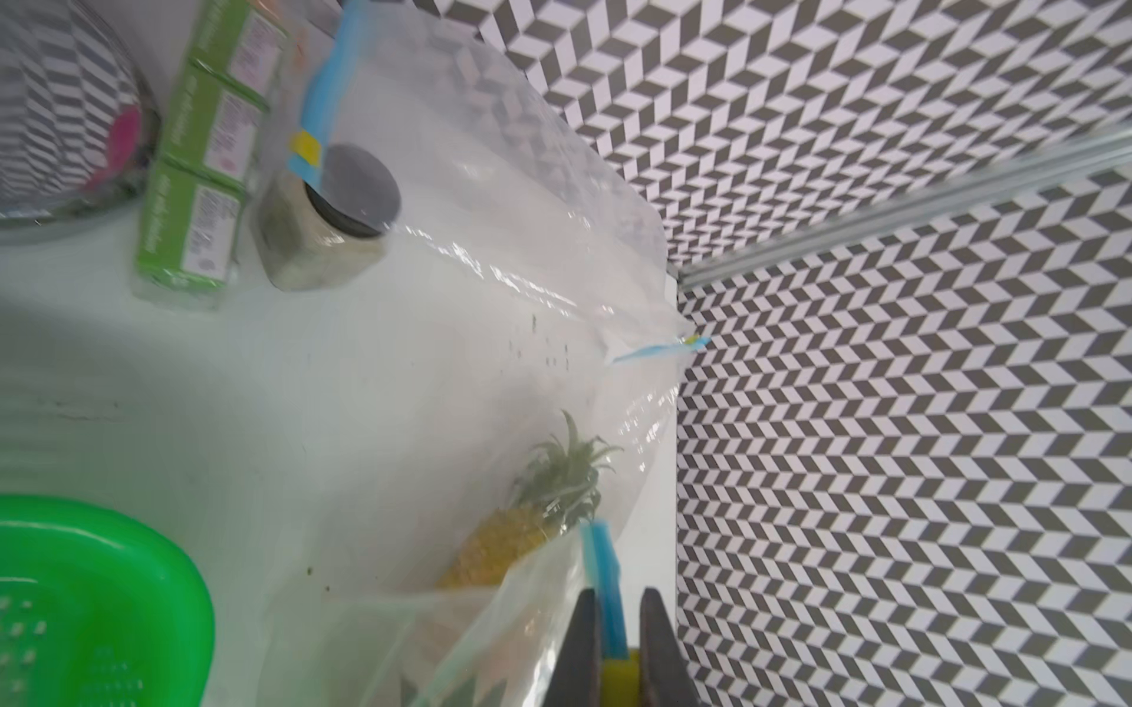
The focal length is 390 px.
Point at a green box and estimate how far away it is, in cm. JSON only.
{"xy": [214, 119], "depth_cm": 20.4}
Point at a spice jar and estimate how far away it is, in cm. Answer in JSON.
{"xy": [320, 239], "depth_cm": 21.7}
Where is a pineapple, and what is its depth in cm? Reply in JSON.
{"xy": [528, 521], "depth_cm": 32.4}
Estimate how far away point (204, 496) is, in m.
0.239
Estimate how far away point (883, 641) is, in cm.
50.7
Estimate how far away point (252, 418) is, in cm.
26.0
